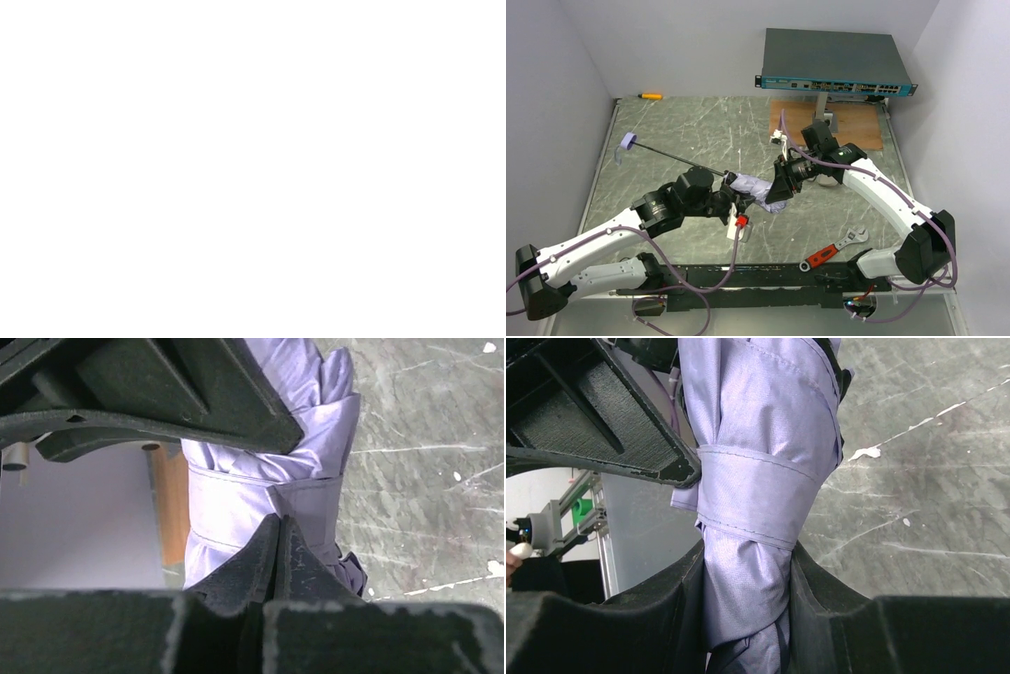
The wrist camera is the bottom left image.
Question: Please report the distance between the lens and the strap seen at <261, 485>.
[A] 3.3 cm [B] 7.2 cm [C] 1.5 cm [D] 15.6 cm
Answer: D

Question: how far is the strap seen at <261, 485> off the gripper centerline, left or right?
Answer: Left by 0.9 cm.

